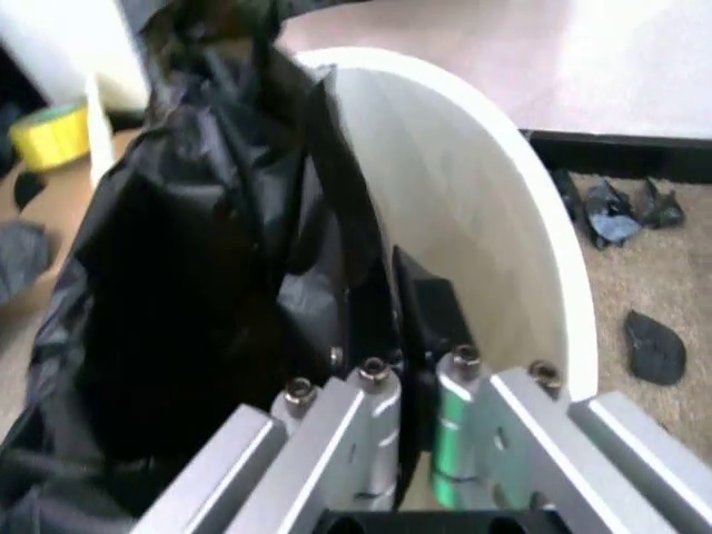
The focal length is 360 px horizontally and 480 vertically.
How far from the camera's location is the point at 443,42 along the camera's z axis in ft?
1.335

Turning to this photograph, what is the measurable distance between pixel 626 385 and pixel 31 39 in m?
0.847

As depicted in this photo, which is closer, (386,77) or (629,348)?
(386,77)

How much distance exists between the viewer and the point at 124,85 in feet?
1.799

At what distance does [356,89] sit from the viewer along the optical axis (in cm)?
24.0

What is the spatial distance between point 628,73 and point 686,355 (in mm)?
236

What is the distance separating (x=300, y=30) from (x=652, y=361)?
1.602 ft

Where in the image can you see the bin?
(478, 189)

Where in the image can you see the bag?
(189,268)

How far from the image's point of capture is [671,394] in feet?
1.223

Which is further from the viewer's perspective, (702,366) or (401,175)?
(702,366)

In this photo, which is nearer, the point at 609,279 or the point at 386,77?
the point at 386,77

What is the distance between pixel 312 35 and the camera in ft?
1.436

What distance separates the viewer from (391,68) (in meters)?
0.222

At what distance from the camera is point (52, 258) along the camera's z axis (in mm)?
482

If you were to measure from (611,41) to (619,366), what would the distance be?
0.841ft

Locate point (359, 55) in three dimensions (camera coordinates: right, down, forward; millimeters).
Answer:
(5, -103, 231)

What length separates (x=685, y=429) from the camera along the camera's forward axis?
1.175ft

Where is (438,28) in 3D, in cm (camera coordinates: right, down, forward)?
(9.6, -20.0, 39.8)
